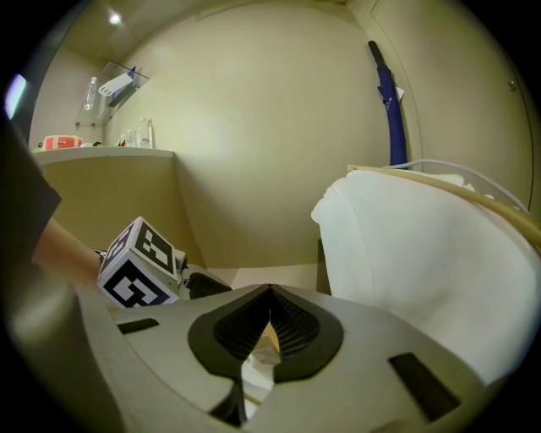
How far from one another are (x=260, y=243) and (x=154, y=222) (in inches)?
15.77

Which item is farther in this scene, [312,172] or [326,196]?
[312,172]

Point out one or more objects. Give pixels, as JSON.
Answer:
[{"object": "blue umbrella", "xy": [386, 101]}]

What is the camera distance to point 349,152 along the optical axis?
1.217ft

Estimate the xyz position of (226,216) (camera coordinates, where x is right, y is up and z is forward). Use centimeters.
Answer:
(-17.6, 0.9, 48.9)

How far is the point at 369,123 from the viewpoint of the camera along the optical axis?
32.5cm

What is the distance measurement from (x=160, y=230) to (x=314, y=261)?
61.3cm

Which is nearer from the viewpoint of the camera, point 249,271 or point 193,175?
point 193,175

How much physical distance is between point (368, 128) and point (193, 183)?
0.680 m

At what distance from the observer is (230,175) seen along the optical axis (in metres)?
0.436

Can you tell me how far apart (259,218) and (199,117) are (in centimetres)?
45.2

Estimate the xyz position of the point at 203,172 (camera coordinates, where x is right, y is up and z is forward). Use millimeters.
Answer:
(-260, 172, 439)

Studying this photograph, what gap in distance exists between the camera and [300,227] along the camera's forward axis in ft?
1.567

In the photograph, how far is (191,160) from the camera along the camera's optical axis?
0.426 meters

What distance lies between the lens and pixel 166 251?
120 mm

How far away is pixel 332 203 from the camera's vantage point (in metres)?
0.246

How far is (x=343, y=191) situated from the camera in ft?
0.756

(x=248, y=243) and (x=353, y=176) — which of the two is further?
(x=248, y=243)
